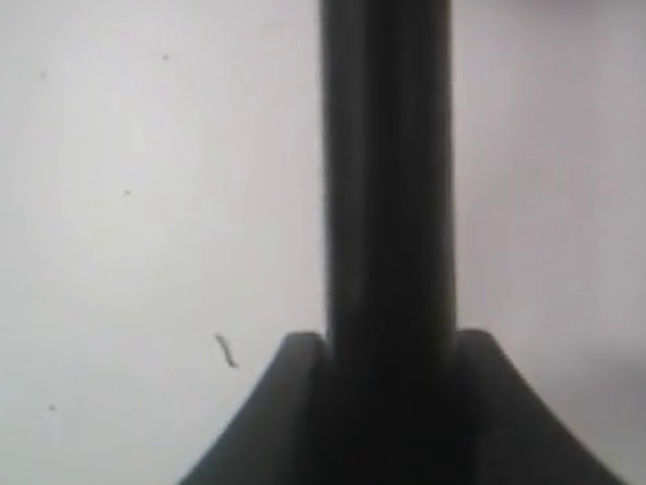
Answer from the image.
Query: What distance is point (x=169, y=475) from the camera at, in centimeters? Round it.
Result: 18 centimeters or so.
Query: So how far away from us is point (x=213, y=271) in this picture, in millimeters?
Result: About 147 millimeters from the camera.
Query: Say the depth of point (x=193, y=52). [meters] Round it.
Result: Looks like 0.13 meters.
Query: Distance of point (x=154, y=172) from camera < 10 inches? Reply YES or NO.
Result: YES
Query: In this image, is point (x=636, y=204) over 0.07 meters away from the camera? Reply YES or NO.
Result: YES
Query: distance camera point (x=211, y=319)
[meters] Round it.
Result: About 0.15 meters.
